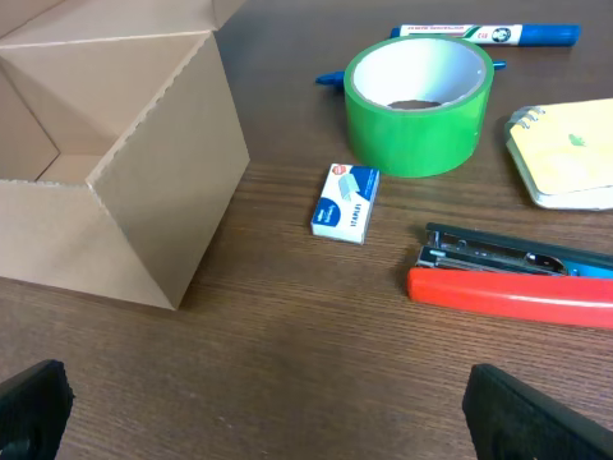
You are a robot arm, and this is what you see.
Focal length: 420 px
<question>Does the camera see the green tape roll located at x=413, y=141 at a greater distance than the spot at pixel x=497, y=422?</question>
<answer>yep</answer>
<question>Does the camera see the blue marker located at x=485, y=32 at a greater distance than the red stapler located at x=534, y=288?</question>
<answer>yep</answer>
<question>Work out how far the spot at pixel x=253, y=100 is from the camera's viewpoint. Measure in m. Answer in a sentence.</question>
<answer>The range from the camera to the spot at pixel x=253, y=100 is 0.36 m.</answer>
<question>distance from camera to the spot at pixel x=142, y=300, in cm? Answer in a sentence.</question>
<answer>The distance between the lens and the spot at pixel x=142, y=300 is 24 cm.</answer>
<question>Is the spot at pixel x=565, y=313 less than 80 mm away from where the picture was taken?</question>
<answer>nope</answer>
